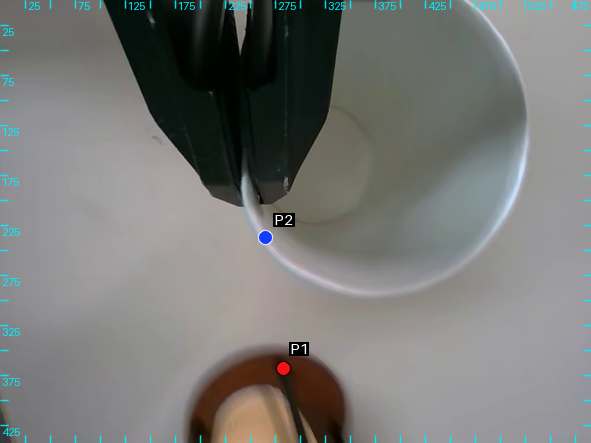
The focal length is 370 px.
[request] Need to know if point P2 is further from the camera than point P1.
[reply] no
